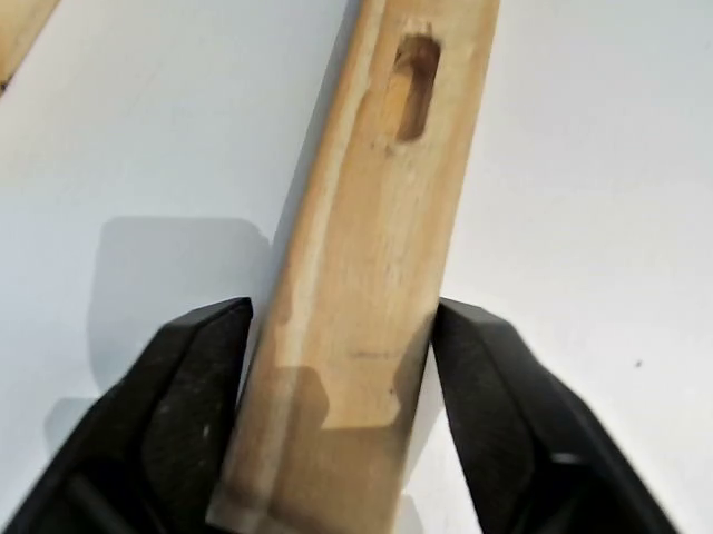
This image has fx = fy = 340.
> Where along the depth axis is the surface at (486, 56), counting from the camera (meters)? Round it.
0.10 m.
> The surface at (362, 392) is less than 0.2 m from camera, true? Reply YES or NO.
YES.
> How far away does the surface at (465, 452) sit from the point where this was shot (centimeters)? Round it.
7 cm.
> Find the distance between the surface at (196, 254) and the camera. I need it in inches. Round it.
4 in.
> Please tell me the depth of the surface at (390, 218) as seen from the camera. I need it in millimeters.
91 mm.
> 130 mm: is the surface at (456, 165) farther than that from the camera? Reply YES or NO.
NO.
